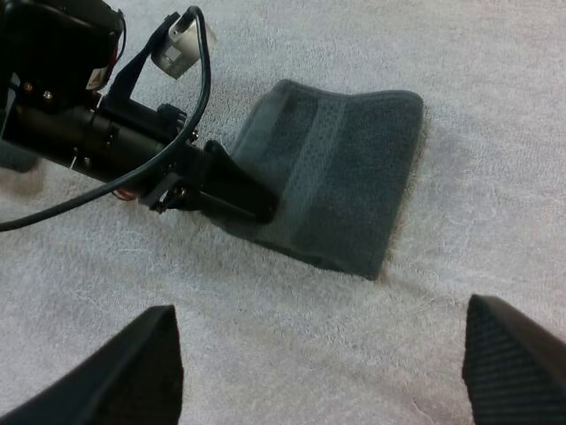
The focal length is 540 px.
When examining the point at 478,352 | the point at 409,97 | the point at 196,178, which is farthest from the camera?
the point at 409,97

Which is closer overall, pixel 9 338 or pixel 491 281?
pixel 491 281

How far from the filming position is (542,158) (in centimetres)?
39.5

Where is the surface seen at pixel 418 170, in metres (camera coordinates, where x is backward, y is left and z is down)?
(-0.419, -0.101, -0.039)

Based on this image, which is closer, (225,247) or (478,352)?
(478,352)

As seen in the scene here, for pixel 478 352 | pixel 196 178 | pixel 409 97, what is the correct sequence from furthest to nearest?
pixel 409 97, pixel 196 178, pixel 478 352

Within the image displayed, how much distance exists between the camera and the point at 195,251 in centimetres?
44.8

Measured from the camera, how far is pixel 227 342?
0.412 meters

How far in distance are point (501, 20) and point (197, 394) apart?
0.384m

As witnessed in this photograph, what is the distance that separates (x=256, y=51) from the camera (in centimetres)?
50.9

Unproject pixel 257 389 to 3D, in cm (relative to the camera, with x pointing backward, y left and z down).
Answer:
(-39.2, 2.3, 12.2)

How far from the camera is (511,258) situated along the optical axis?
375mm

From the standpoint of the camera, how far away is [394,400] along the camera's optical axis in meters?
0.363

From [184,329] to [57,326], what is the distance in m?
0.119

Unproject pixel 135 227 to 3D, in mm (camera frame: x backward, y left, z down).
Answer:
(-474, 135, 6)

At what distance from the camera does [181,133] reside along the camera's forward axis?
32.1 centimetres

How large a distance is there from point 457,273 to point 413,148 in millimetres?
106

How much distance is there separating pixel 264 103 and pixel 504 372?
41.3 centimetres

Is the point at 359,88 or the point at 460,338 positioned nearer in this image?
the point at 460,338

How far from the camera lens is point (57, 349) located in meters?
0.454

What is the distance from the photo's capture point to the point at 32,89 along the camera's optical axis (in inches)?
11.32

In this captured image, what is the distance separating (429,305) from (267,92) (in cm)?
23.8

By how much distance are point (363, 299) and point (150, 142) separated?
186 millimetres
